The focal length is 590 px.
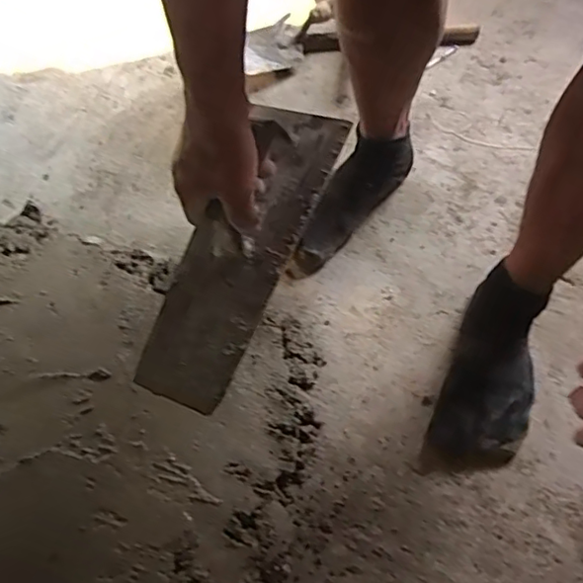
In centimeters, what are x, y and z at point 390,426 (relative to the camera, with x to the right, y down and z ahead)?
(11.0, 14.9, 64.8)

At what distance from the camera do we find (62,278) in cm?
72.7

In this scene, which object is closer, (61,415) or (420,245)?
(61,415)

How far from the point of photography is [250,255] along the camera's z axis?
53.1 cm

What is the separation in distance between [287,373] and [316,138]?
260 millimetres

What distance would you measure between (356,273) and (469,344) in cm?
17.7

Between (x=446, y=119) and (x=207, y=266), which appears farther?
(x=446, y=119)

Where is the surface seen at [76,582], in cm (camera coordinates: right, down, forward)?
(-20.3, 27.5, 55.3)

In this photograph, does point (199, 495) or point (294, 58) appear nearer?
point (199, 495)

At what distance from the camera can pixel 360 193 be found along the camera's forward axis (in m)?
0.745

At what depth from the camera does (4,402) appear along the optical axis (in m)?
0.652

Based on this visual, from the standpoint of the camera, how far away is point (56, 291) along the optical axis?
713 millimetres

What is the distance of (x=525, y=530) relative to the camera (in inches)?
23.28

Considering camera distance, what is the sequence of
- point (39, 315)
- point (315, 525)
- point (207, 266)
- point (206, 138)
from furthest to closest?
point (39, 315), point (315, 525), point (207, 266), point (206, 138)

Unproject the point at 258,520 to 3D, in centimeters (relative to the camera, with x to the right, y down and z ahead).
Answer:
(-3.2, 22.5, 57.6)

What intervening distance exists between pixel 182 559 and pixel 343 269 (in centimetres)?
38.9

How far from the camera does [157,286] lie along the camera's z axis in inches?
28.25

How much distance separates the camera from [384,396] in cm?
66.2

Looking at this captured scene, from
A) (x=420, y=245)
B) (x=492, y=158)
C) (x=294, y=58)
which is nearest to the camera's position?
(x=420, y=245)

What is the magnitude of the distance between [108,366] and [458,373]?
0.389 metres

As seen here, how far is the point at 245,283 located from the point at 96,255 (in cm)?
30.1

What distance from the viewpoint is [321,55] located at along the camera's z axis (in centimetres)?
95.1

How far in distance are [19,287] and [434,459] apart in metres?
0.526
